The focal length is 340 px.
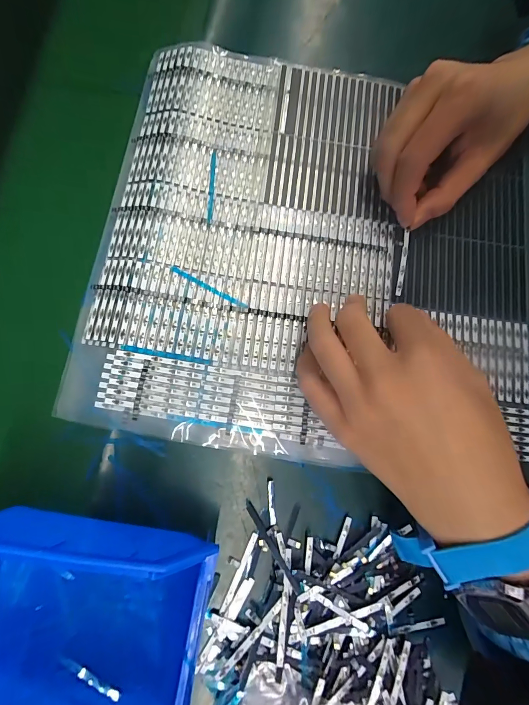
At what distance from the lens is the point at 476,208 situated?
0.924ft

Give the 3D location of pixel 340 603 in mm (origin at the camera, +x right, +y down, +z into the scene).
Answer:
(47, 156, 220)

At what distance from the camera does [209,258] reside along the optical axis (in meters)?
0.246

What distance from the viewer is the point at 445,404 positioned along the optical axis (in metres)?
0.175

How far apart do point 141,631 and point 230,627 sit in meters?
0.055

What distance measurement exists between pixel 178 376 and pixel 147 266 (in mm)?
82

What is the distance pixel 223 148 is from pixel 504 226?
0.236 meters

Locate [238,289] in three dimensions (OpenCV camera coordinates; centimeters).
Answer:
(-2.0, -4.7, 24.5)

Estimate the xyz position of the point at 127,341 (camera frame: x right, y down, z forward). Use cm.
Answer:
(-9.5, -0.9, 22.8)

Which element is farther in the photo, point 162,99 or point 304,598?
point 162,99

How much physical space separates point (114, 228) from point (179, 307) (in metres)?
0.081

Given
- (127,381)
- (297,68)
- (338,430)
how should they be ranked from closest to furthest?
(338,430) → (127,381) → (297,68)

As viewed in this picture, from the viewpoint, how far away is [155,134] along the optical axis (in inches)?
9.97

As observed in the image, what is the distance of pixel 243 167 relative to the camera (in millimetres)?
260

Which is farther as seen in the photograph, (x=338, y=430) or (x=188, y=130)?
(x=188, y=130)

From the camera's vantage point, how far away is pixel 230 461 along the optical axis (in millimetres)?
232

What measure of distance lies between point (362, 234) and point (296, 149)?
3.40 inches

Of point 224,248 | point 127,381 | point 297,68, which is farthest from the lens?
point 297,68

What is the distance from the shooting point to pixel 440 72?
20.9 centimetres

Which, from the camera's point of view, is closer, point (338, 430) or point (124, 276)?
point (338, 430)

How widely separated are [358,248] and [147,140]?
184mm

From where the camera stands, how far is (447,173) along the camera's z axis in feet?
0.801

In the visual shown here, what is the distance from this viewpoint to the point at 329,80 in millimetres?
277
